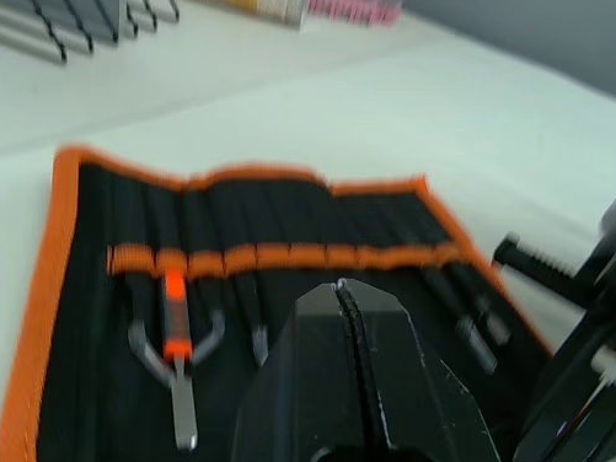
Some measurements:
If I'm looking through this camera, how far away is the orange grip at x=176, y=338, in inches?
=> Depth: 7.0 inches.
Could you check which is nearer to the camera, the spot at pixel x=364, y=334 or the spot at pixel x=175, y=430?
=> Closer: the spot at pixel x=364, y=334
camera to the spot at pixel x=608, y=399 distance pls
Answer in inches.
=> Estimated at 6.1 inches.
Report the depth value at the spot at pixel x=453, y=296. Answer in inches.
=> The depth is 9.2 inches.
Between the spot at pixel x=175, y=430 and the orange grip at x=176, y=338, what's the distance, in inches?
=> My estimate is 1.4 inches.
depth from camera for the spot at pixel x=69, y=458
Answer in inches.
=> About 5.3 inches.
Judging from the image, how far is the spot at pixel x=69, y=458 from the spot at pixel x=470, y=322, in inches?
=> The distance is about 6.7 inches.
